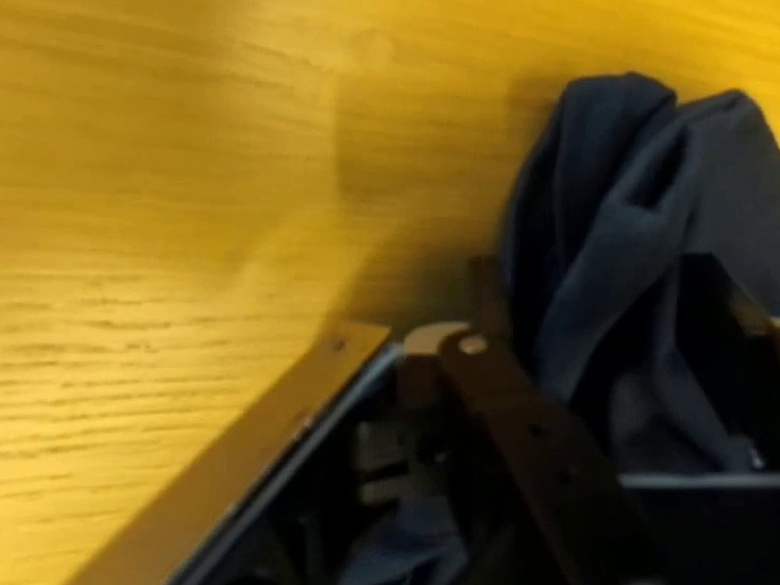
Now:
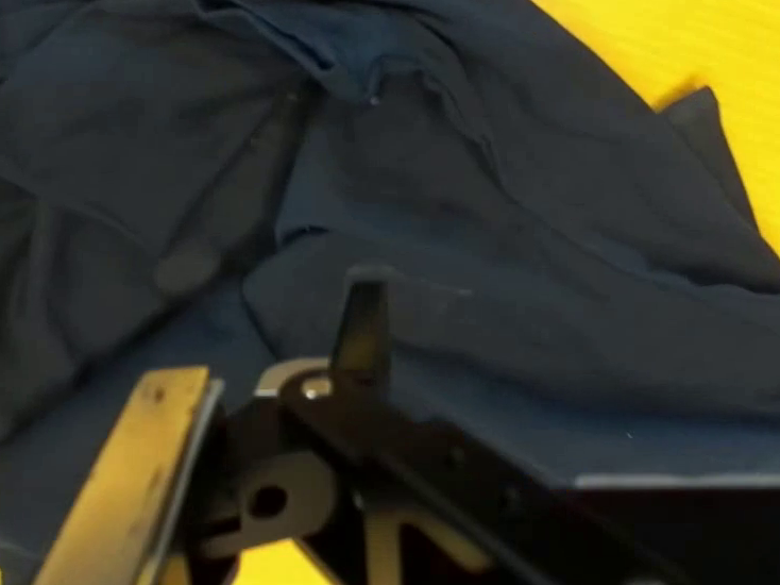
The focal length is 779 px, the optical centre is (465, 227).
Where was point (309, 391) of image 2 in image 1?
on the gripper
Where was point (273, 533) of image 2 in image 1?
on the gripper
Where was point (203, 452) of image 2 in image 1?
on the gripper
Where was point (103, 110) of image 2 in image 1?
out of view
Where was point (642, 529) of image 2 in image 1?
on the gripper
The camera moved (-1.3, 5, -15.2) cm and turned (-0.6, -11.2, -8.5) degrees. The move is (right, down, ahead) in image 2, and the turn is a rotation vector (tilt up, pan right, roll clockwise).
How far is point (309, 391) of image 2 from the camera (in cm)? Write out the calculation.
In image 1: it moves with the camera, so can't triangulate
Estimated depth ≈ 11.5 cm
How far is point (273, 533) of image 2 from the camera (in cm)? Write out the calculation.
In image 1: it moves with the camera, so can't triangulate
Estimated depth ≈ 10.9 cm
